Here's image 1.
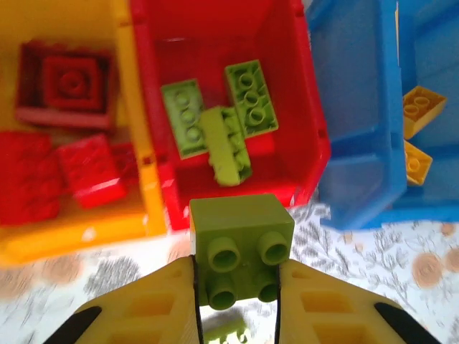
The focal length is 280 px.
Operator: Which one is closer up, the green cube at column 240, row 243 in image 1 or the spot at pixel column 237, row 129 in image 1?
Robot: the green cube at column 240, row 243 in image 1
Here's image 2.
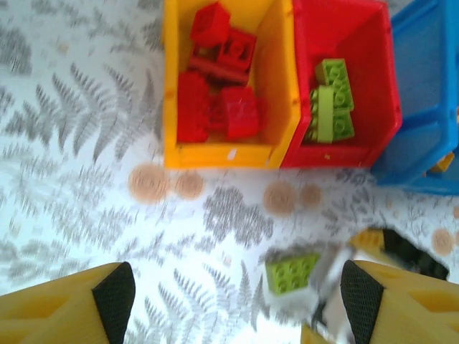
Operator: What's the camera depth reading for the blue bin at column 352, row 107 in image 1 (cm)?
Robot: 21 centimeters
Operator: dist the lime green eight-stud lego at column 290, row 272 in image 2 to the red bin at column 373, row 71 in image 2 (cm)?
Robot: 24 centimeters
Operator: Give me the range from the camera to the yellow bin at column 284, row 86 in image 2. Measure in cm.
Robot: 27 centimeters
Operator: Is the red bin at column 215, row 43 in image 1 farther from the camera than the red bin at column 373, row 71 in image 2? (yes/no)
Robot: no
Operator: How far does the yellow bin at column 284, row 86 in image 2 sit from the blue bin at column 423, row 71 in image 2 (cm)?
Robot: 17 centimeters
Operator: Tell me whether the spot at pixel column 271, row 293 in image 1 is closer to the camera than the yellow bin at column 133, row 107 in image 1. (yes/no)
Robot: yes
